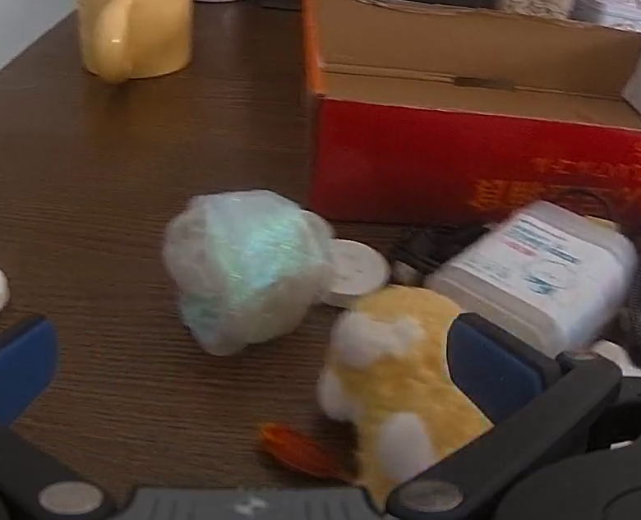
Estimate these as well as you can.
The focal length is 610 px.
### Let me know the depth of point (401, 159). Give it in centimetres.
30.4 cm

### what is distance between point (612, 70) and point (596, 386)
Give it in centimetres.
51.3 cm

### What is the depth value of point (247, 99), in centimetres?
44.9 cm

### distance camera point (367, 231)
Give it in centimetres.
32.5 cm

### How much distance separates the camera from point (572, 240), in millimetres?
257 mm

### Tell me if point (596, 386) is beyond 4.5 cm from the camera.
yes

